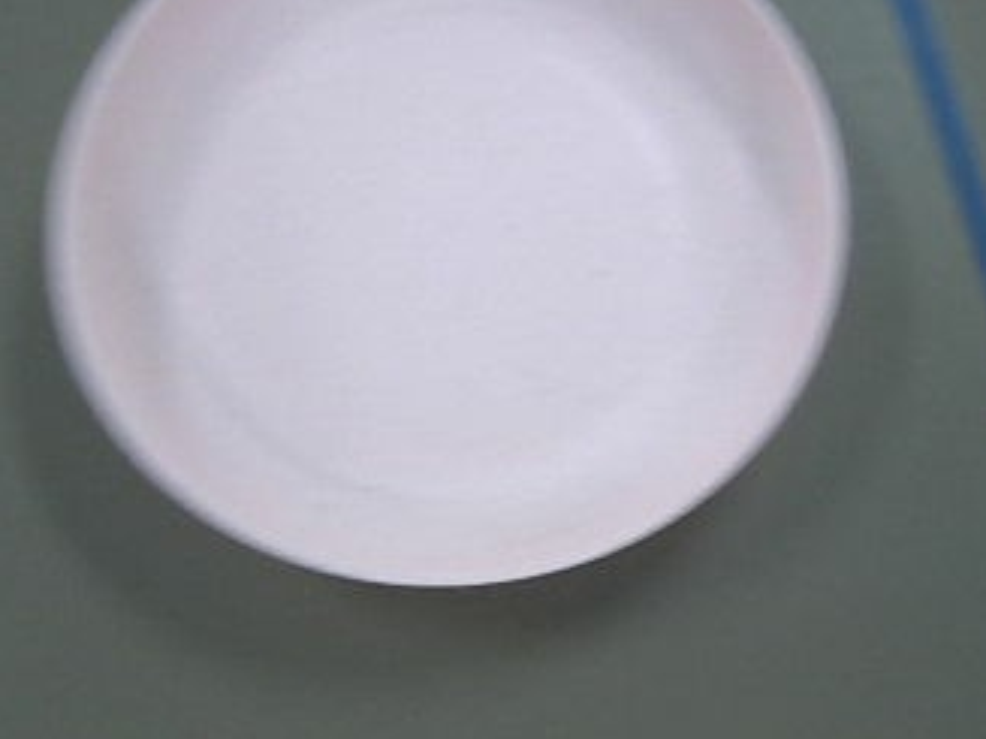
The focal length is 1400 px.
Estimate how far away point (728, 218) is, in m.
0.383
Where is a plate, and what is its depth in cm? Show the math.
Location: (453, 227)
Edge pixels: (49, 224), (845, 224)
Span in pixels = 845 - 49 = 796 px
Actual span ~ 20.2 cm
Distance = focal length * actual span / span in pixels = 1400 * 20.2 / 796 = 35.5 cm
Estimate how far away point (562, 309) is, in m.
0.375
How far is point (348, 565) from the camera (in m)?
0.332
